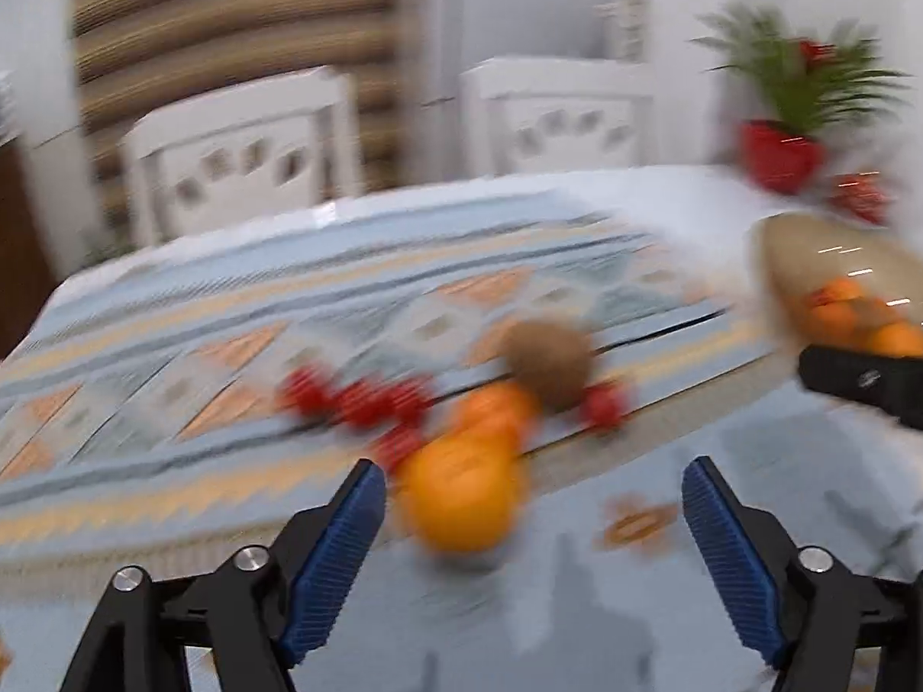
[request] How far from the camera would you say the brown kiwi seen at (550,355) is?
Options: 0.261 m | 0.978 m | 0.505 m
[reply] 0.261 m
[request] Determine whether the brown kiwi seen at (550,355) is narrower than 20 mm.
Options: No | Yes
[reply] No
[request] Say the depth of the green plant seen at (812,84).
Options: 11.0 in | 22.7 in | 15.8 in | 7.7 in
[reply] 22.7 in
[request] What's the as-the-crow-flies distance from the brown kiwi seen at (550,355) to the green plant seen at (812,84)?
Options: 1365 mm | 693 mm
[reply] 693 mm
